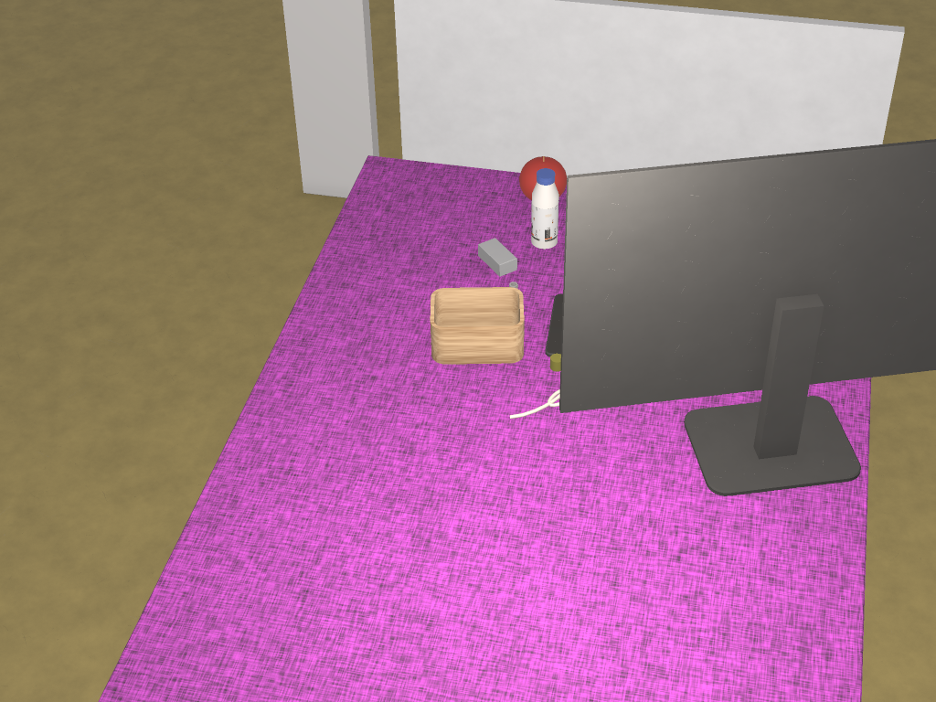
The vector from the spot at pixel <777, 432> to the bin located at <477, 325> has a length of 0.5 metres.
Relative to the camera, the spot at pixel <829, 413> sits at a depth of 2.1 metres.
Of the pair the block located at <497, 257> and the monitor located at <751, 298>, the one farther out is the block.
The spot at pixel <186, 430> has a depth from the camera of 3.1 metres.
